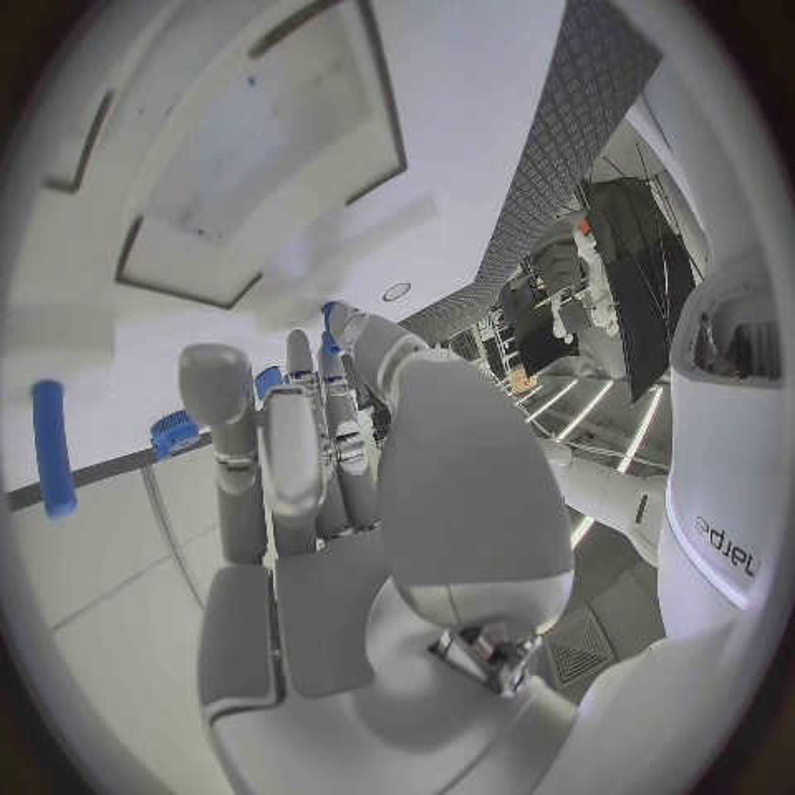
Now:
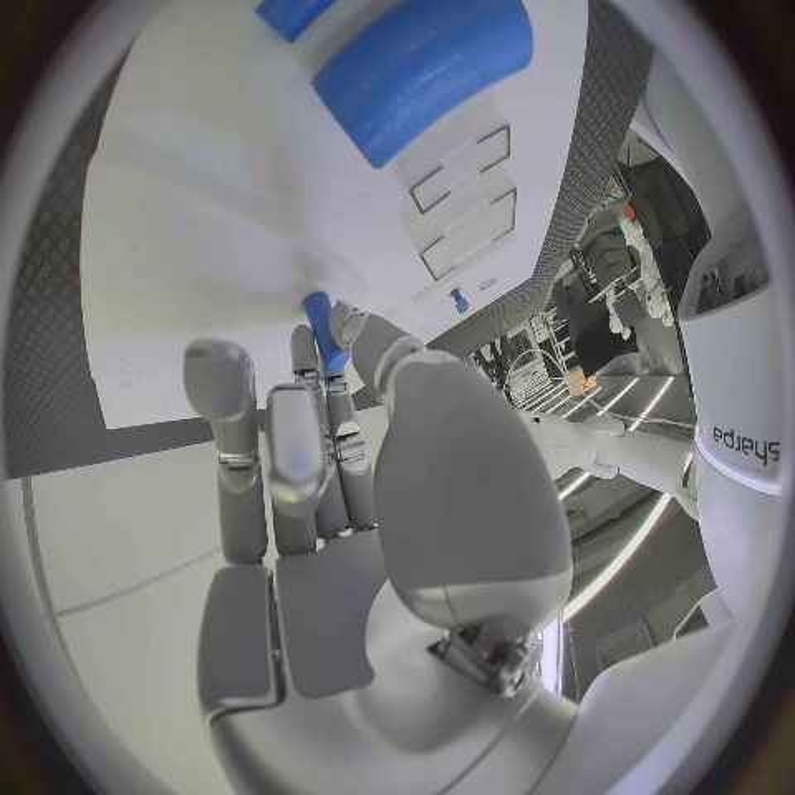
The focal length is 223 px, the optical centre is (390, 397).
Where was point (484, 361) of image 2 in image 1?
hidden
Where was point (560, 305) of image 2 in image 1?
[506, 307]
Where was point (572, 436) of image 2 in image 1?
hidden
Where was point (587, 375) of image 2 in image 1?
[528, 374]
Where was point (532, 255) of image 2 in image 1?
[474, 252]
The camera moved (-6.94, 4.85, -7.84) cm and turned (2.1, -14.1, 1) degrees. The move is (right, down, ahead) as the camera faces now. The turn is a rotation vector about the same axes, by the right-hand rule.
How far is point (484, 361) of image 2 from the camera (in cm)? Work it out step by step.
Match in image 1: hidden, so can't triangulate
Depth: about 84.5 cm
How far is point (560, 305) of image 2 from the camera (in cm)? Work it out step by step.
Match in image 1: (506, 307)
Lens distortion: too large to triangulate
Depth: about 158.3 cm
